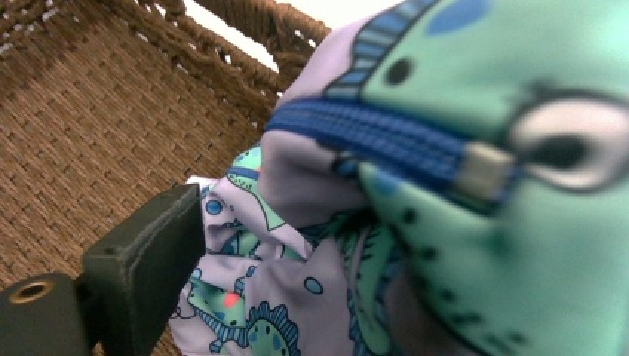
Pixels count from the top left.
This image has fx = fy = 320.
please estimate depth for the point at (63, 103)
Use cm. Depth: 24.6 centimeters.
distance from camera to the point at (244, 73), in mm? About 191 millimeters from the camera.
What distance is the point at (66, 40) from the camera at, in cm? 26.3 centimeters.
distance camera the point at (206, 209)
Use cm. 16.8 centimeters or so.
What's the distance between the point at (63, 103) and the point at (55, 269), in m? 0.126 meters or so.
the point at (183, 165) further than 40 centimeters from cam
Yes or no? No.
